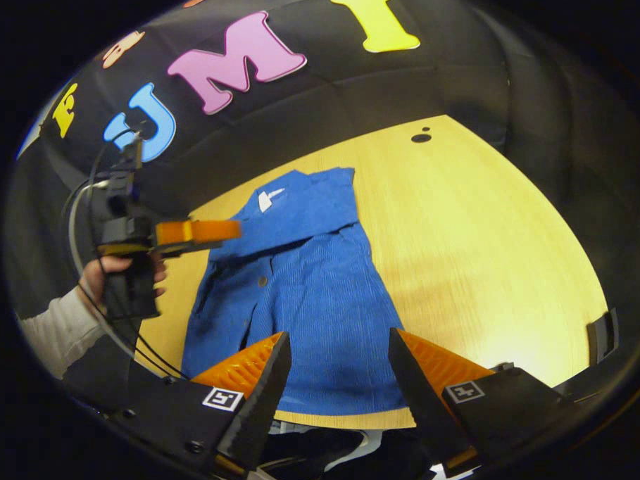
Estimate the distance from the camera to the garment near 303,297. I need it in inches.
13.0 inches, roughly.

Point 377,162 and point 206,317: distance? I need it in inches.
Just about 21.6 inches.

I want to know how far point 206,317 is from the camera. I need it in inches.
15.3 inches or so.

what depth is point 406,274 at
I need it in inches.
Roughly 11.4 inches.

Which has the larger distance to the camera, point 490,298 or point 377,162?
Point 377,162, by depth.

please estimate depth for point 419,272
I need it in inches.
That's 11.0 inches.

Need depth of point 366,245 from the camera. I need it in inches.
The camera is 13.5 inches from point 366,245.

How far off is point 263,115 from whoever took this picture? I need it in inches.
22.2 inches, roughly.

